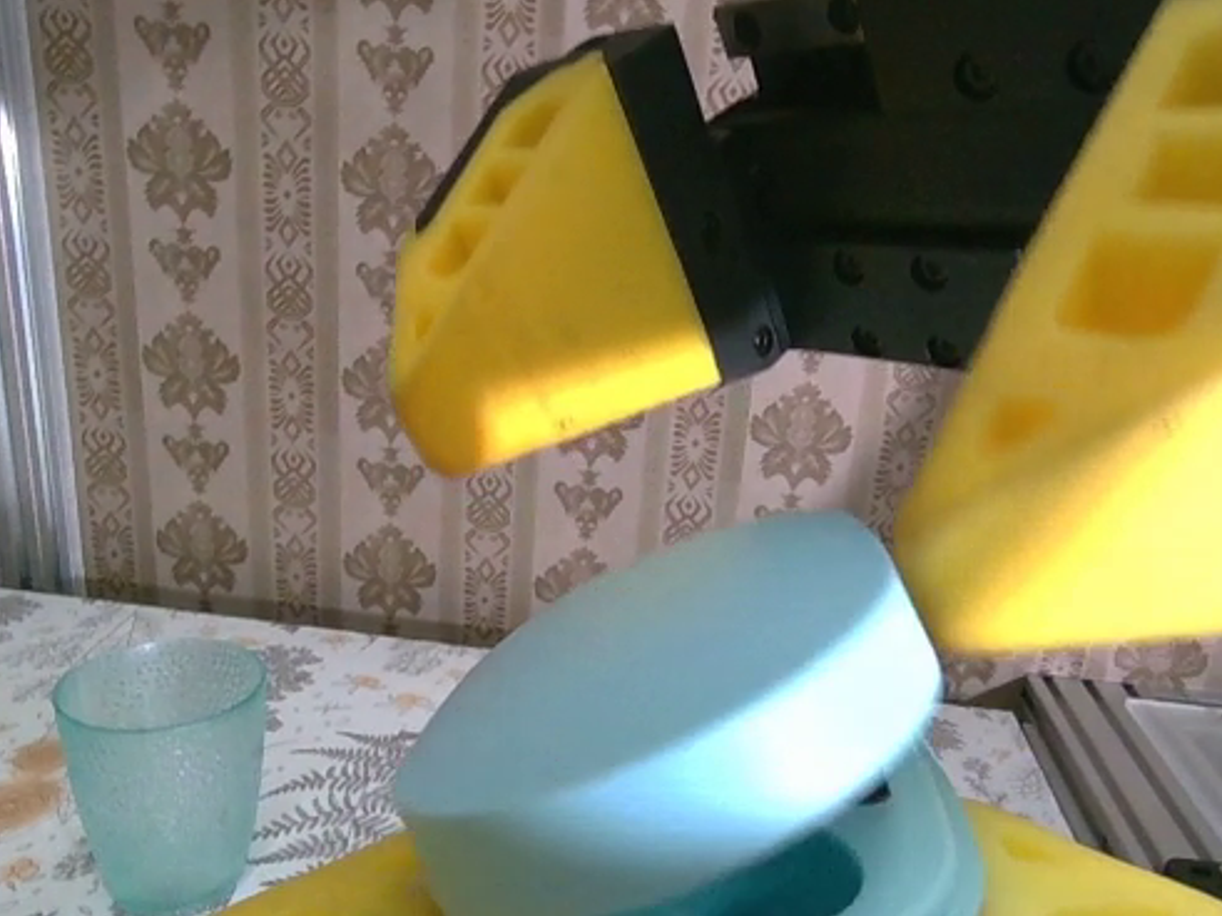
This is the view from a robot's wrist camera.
how long is the thing, the teal cup at [182, 743]
Answer in cm. Just the number. 11.2
How far is the teal cup at [182, 743] away from the little light-blue oval charging case at [703, 862] in cm? Just the number. 37.9
Tell me how far into the scene the teal cup at [182, 743] sits, measured from the camera. Answer in cm. Just the number. 36.9
